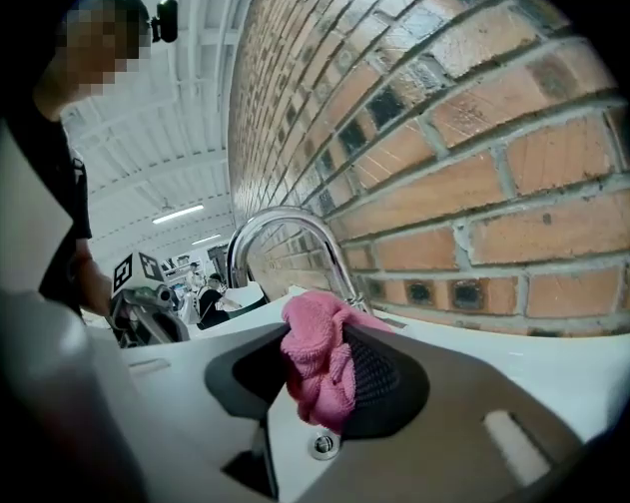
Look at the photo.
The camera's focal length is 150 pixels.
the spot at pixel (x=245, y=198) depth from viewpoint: 1.12 metres
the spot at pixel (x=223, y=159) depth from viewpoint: 1.88 metres
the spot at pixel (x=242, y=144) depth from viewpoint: 0.76 metres
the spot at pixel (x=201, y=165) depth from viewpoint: 1.77 metres
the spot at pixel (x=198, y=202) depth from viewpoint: 2.79 metres
